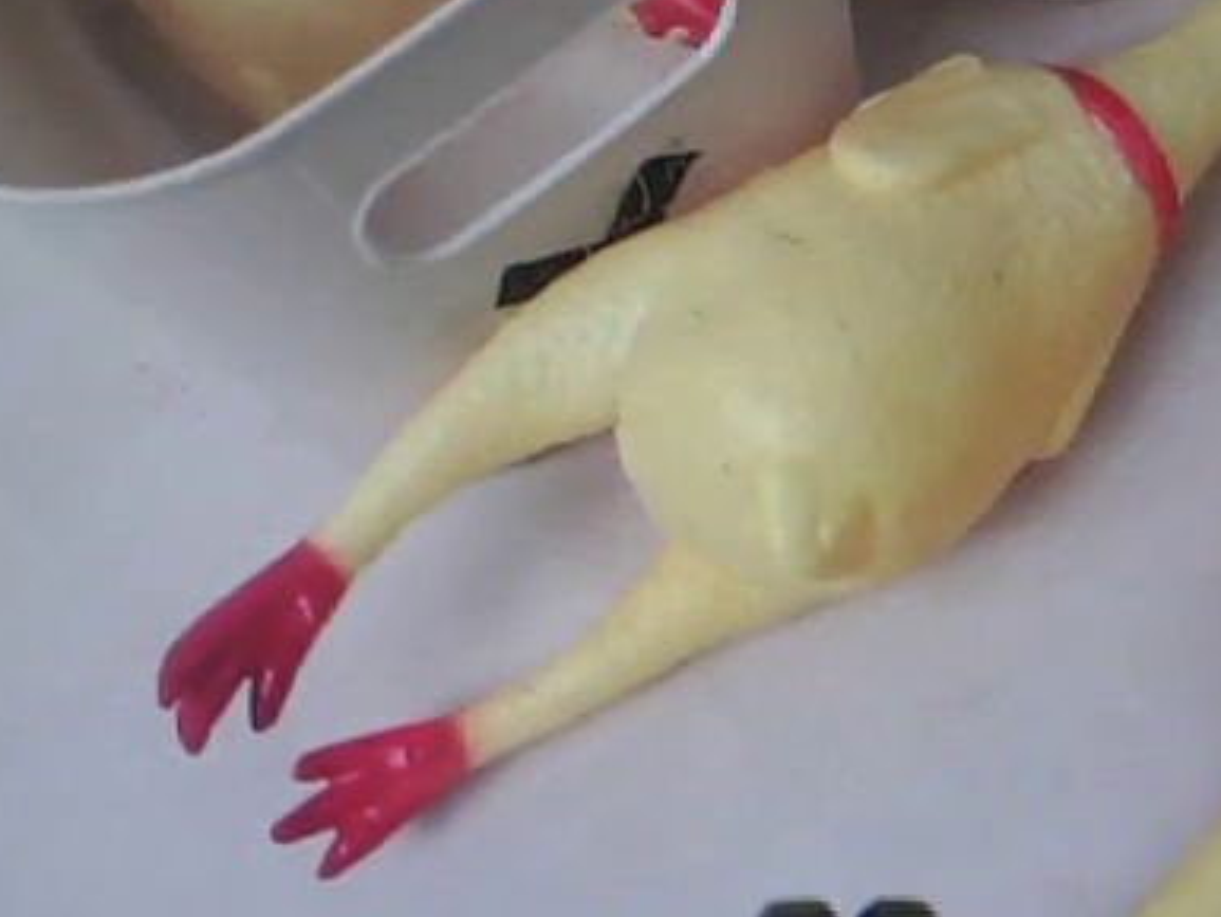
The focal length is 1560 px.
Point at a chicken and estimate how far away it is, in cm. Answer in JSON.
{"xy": [822, 363], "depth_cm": 28.3}
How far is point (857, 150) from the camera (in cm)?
30.4
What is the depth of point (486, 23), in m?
0.245
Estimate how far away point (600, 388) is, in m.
0.309
